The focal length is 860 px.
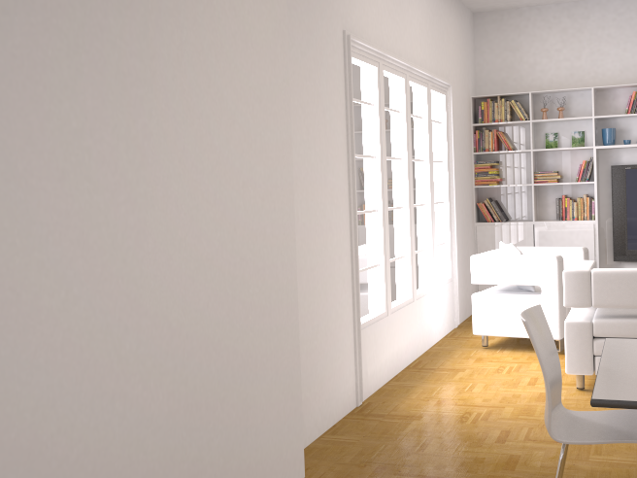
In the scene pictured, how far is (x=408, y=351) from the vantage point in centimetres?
715

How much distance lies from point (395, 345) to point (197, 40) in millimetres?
3886

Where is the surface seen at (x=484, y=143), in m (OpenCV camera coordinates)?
(1.92, -1.11, 10.02)

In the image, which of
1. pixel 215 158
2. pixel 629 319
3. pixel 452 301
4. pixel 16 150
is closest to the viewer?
pixel 16 150

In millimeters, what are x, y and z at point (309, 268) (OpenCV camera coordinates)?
(-55, 173, 5063)

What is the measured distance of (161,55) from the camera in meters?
3.17

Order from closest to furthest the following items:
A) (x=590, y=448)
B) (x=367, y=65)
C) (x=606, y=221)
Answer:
(x=590, y=448) < (x=367, y=65) < (x=606, y=221)

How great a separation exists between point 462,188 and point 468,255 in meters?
0.77

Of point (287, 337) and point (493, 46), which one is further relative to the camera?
point (493, 46)

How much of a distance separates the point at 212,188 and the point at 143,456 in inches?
43.7

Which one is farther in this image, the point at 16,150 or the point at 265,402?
the point at 265,402

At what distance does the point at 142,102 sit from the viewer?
9.99 feet

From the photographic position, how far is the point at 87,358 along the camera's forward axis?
2730 millimetres

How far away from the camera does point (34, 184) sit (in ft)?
8.18

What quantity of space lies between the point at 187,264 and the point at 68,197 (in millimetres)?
782

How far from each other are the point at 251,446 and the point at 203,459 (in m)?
0.46

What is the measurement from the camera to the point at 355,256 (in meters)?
5.81

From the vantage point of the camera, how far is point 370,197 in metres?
6.39

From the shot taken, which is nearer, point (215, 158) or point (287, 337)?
point (215, 158)

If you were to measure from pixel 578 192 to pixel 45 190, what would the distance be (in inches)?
326

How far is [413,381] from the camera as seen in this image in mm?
6558

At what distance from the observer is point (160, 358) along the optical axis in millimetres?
3145

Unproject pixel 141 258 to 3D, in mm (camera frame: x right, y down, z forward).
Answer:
(-626, 70, 3027)
